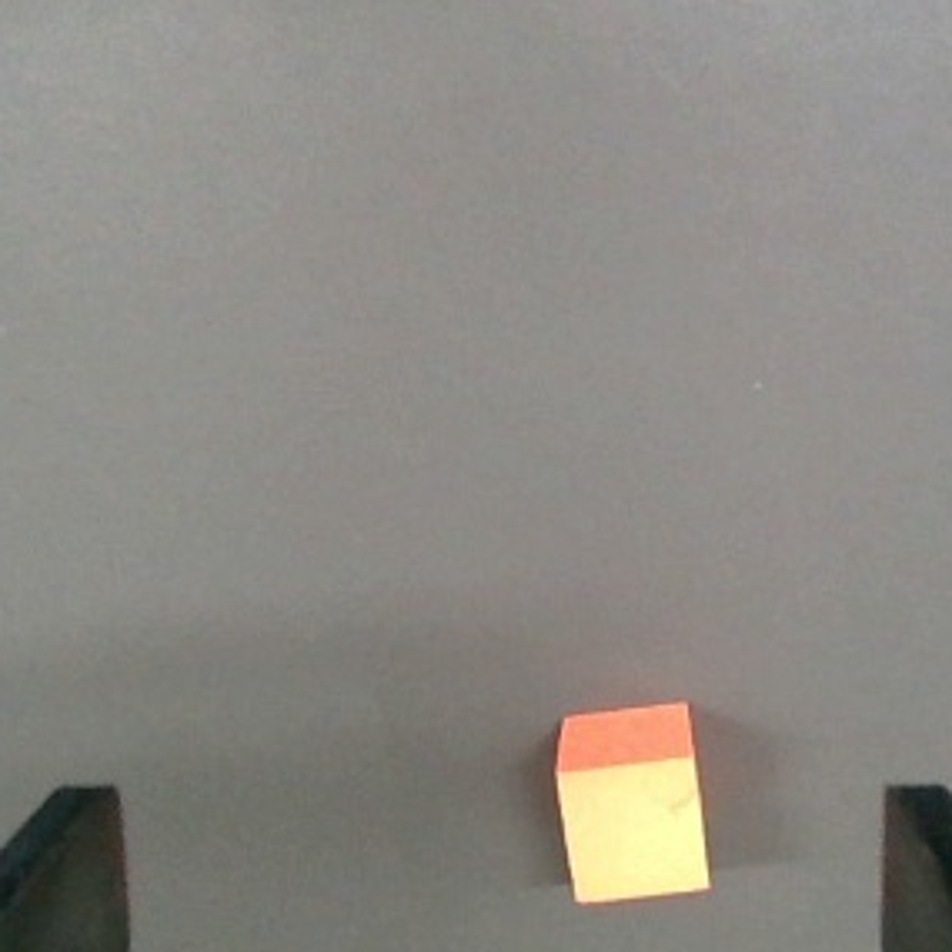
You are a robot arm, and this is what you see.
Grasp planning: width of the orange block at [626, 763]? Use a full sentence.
To fit around the orange block at [626, 763], the fingers should spread 60 mm.
